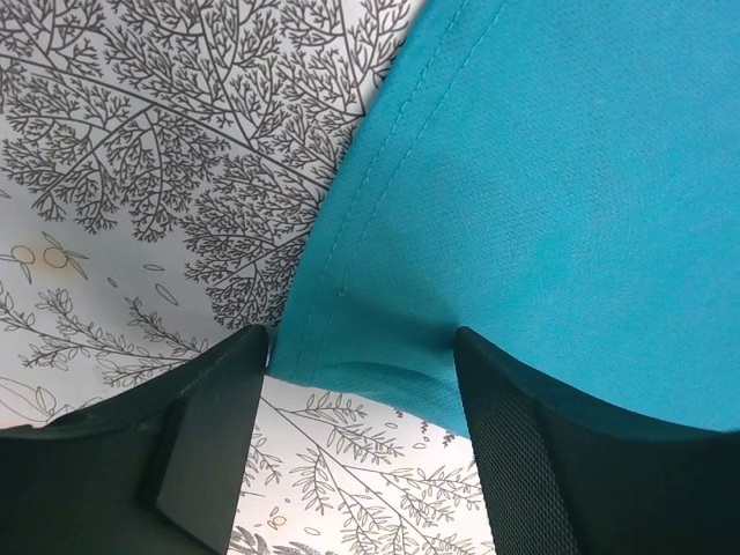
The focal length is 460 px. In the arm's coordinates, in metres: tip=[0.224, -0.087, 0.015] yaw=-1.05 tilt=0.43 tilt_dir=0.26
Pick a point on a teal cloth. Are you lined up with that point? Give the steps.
Teal cloth: at (535, 193)
Going straight down, the gripper lands at: (356, 335)
Gap right in the image ≈ 0.052 m
Gap up in the image ≈ 0.047 m
Image right, in the arm's axes = (cos(yaw), sin(yaw)) = (cos(-1.05), sin(-1.05)) = (0.498, -0.867)
Image up, in the arm's axes = (-sin(yaw), cos(yaw)) = (0.867, 0.498)
Move = gap right × image right + gap up × image up = 0.052 × (0.498, -0.867) + 0.047 × (0.867, 0.498) = (0.067, -0.022) m
Goal = tip + move = (0.224, -0.087) + (0.067, -0.022) = (0.291, -0.109) m
Distance to move = √(0.067² + (-0.022)²) = 0.071 m
Lined up (within 0.02 m)? 0.071 ≥ 0.02, so no
